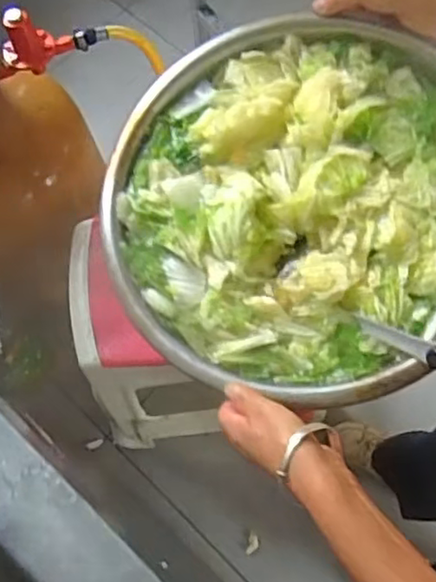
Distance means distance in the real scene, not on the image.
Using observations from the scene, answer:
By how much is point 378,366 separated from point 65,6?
1.456 m

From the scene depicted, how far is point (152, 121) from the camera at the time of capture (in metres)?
0.631

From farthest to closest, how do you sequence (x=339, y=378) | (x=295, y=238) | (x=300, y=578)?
(x=300, y=578)
(x=295, y=238)
(x=339, y=378)

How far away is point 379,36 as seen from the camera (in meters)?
0.602

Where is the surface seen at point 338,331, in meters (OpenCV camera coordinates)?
(0.102, 0.034, 0.540)

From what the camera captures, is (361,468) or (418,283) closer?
(418,283)

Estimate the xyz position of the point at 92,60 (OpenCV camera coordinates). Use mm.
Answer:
(-180, -332, 936)

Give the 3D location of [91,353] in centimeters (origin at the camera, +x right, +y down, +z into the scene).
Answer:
(-16.8, 8.4, 85.1)

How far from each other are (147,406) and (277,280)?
0.598 meters

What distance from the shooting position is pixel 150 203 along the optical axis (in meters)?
0.599

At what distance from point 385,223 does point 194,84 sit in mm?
237

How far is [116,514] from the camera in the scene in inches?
46.01

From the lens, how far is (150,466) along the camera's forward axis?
1242 mm

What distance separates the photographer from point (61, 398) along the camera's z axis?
1.211 metres

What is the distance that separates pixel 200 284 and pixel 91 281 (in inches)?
14.60

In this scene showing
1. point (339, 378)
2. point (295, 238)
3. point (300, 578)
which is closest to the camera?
point (339, 378)

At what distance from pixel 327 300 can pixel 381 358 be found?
6.7 centimetres

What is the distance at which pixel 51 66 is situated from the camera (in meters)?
0.916

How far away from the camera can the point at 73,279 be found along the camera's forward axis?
90.6 centimetres

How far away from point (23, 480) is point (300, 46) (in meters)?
0.474

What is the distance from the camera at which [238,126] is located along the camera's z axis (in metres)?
0.598

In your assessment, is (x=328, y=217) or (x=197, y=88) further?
(x=197, y=88)

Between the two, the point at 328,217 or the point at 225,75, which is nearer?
the point at 328,217
